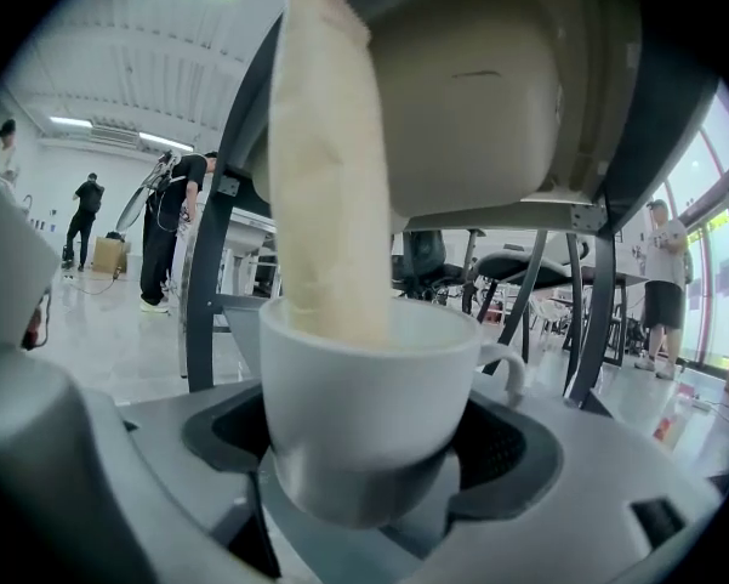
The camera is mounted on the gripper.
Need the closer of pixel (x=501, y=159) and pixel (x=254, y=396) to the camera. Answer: Pixel (x=254, y=396).
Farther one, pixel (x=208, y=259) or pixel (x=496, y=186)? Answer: Pixel (x=208, y=259).
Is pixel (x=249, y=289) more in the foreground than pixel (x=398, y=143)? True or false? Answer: False.
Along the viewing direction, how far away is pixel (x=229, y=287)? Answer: 129.0 cm.
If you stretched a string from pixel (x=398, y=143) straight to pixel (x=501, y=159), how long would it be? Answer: 9.2 cm.
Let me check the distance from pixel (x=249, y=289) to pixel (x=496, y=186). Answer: 169.2 cm.
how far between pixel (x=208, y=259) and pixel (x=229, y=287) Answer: 119.1 cm.
